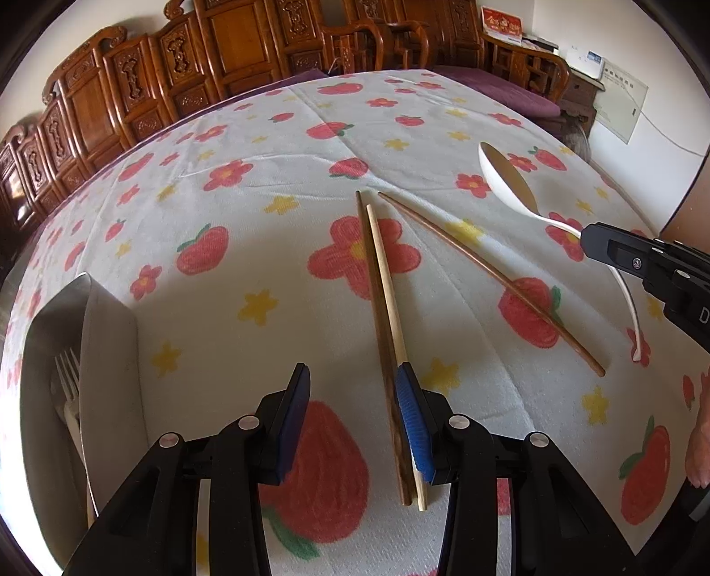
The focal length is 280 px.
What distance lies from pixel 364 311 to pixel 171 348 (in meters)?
0.128

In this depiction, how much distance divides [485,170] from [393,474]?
0.582 feet

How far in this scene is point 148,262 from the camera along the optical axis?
0.192m

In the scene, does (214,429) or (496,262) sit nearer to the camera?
(214,429)

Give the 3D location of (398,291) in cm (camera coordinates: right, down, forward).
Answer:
(2.5, 0.2, 15.9)

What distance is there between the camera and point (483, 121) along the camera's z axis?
29.8cm

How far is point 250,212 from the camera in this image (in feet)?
0.685

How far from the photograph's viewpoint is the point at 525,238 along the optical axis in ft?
0.582

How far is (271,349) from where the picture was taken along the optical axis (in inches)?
5.67

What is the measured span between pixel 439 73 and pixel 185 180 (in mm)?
957

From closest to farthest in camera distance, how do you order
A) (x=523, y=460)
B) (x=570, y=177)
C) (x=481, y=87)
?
(x=523, y=460)
(x=570, y=177)
(x=481, y=87)

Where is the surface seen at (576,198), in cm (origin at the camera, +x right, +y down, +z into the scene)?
(23.3, -9.9, 20.8)

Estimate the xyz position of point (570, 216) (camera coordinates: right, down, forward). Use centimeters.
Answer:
(20.1, -7.0, 19.2)

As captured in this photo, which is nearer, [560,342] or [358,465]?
[358,465]

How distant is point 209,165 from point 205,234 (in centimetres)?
12.9

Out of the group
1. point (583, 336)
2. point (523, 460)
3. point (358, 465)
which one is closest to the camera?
point (523, 460)

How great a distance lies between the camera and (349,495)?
101mm

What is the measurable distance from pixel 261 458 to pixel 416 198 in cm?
19.7

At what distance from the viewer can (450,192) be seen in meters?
0.207

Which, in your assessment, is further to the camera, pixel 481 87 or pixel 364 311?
pixel 481 87

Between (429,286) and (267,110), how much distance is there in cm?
38.6

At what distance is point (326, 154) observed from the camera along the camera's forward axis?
0.248 m

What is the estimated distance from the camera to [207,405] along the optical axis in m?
0.127
